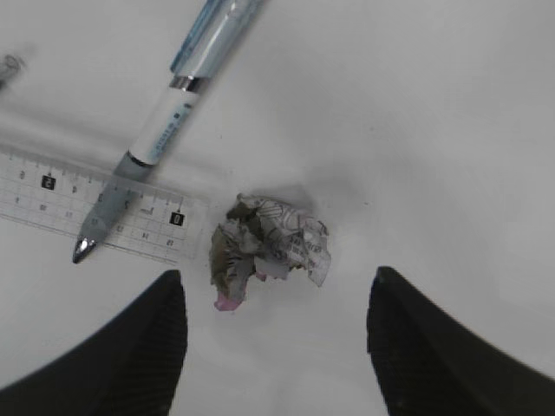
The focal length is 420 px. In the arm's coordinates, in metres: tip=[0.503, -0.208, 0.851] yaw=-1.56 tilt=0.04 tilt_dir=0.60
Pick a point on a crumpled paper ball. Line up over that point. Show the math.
Crumpled paper ball: at (269, 246)
Spot straight below the gripper: (275, 200)
Error right in the picture ≈ -0.002 m
Error up in the picture ≈ -0.016 m
Picture right, in the arm's axes = (cos(yaw), sin(yaw)) = (cos(-1.56), sin(-1.56)) = (0.011, -1.000)
Picture up, in the arm's axes = (-sin(yaw), cos(yaw)) = (1.000, 0.011)
Move = error right × picture right + error up × picture up = -0.002 × (0.011, -1.000) + (-0.016) × (1.000, 0.011) = (-0.016, 0.002) m
New position = tip + move = (0.503, -0.208) + (-0.016, 0.002) = (0.487, -0.206) m
Length of the move = √((-0.016)² + 0.002²) = 0.016 m
Lined up to begin with (within 0.02 m)? 0.016 < 0.02, so yes
